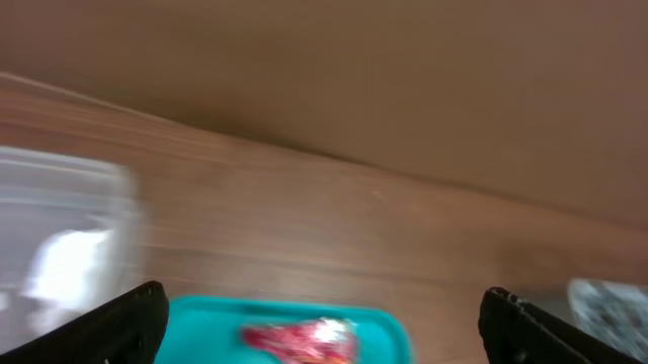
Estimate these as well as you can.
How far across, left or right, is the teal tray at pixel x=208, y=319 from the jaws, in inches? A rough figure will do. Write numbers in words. Five inches to the left.
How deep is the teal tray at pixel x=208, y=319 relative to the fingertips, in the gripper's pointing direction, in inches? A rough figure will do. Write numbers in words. Seven inches.
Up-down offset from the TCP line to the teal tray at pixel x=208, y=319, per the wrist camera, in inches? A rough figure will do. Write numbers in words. Eight inches down.
